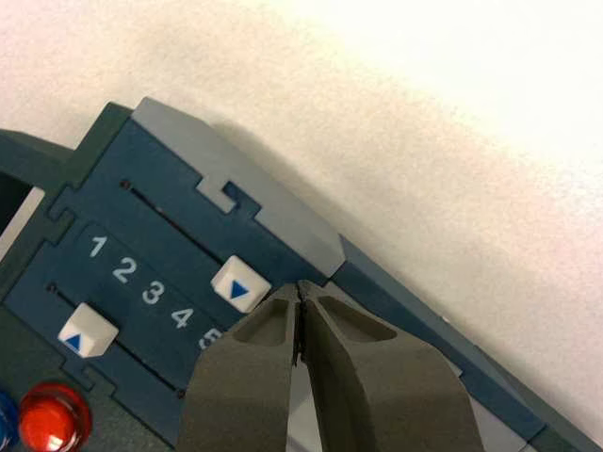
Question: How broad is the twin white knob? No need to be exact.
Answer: 2cm.

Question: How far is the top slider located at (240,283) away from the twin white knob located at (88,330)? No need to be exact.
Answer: 6cm.

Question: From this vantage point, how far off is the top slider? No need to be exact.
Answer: 14cm.

